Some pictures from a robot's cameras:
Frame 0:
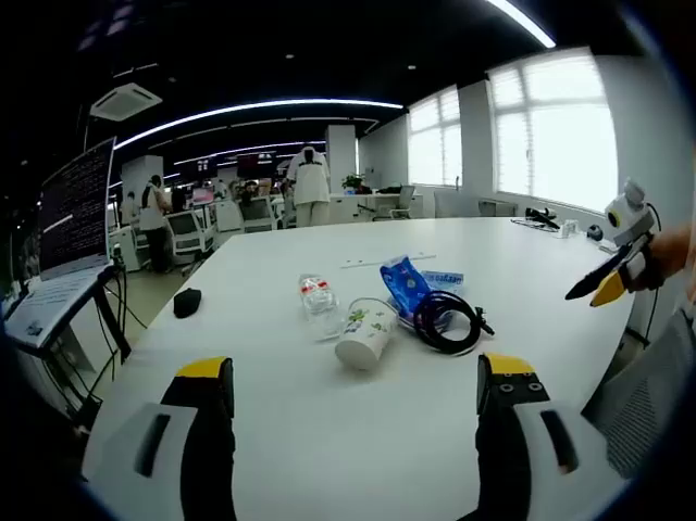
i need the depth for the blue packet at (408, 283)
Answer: about 38.6 cm
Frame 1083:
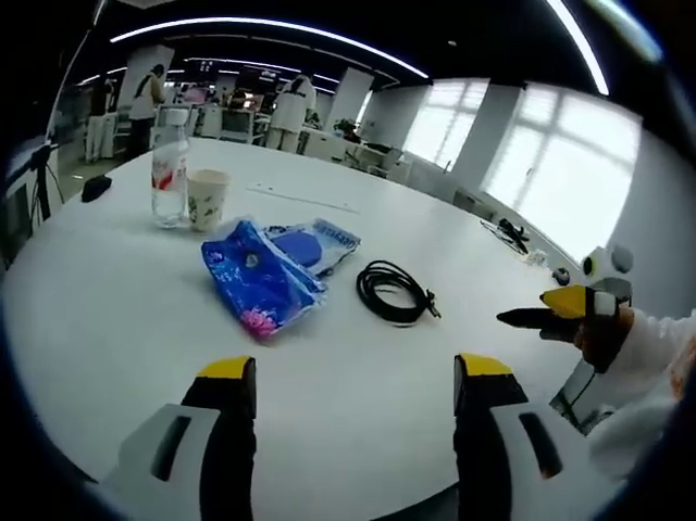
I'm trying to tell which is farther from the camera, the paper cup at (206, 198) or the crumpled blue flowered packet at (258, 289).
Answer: the paper cup
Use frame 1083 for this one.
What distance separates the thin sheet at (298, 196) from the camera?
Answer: about 52.9 cm
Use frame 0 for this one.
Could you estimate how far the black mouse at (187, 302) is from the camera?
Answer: about 37.5 cm
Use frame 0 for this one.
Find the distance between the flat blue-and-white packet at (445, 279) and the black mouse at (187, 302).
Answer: about 54.9 cm
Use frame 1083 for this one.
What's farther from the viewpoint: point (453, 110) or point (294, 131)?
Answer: point (453, 110)
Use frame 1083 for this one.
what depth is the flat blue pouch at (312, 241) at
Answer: about 36.1 cm
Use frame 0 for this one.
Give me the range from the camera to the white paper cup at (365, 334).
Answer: about 25.6 cm
